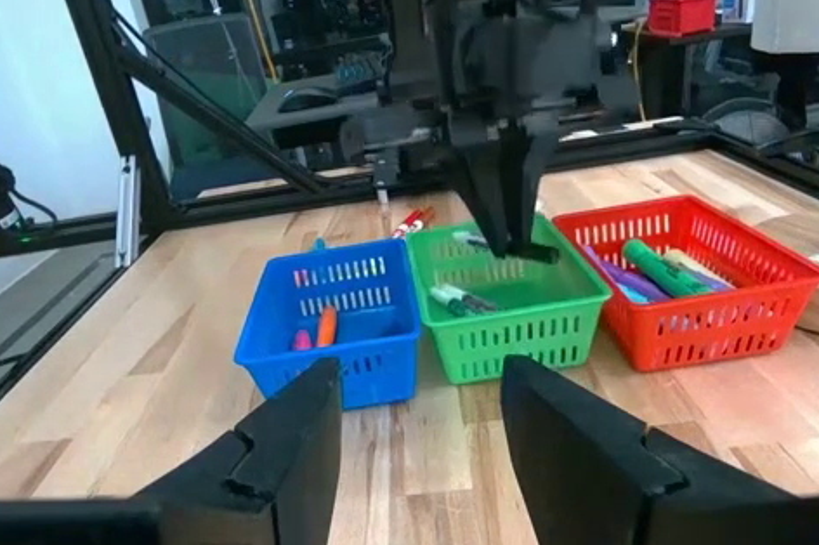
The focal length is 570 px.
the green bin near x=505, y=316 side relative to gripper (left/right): right
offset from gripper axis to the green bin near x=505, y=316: right 2.7 inches, down 3.0 inches
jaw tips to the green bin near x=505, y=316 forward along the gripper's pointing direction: 8.0 inches
